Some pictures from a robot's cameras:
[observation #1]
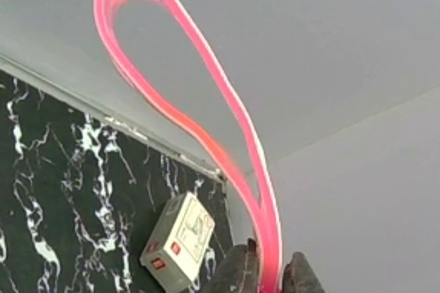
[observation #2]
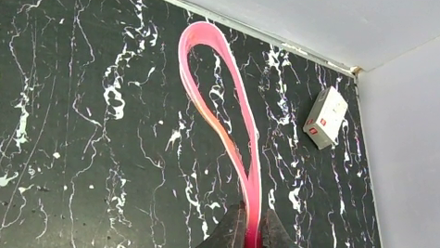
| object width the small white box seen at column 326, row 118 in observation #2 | 0.065 meters |
